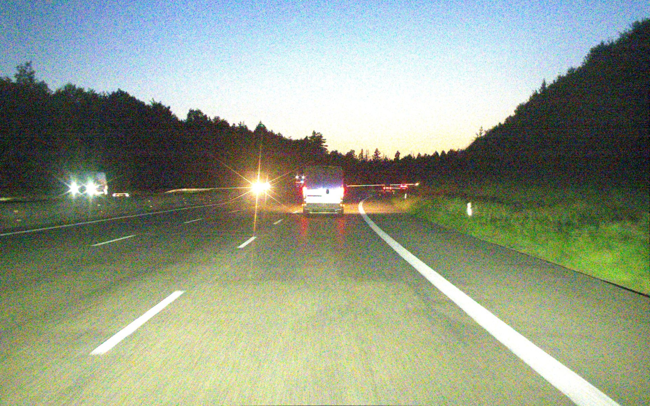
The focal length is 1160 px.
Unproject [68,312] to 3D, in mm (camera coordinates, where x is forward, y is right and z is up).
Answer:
(13902, -3046, -1358)

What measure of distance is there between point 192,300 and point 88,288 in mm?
2295

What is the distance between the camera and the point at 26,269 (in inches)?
807

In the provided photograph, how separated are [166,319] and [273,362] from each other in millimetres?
3317

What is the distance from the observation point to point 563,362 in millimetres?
10410

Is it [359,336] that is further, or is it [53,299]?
[53,299]

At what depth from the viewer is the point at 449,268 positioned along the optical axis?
22.1 m

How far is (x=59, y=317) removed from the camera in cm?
1336

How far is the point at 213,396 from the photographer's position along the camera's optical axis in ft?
27.9

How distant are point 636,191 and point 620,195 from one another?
118 cm

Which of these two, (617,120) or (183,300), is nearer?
(183,300)

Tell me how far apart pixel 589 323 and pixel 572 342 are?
179cm

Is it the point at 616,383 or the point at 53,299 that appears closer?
the point at 616,383

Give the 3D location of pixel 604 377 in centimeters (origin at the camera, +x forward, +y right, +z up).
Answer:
(950, 231, -146)

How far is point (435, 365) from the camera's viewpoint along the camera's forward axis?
1020cm

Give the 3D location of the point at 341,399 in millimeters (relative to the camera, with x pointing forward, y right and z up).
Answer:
(8466, 138, -1454)

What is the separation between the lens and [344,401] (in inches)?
331

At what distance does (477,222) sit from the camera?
4064 cm

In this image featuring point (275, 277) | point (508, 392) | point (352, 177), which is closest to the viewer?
point (508, 392)

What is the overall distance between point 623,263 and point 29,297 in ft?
33.3

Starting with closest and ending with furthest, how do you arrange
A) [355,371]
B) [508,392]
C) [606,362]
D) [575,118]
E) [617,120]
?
[508,392], [355,371], [606,362], [617,120], [575,118]

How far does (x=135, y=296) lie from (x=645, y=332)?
23.2 feet

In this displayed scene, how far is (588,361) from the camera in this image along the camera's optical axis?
10441 millimetres
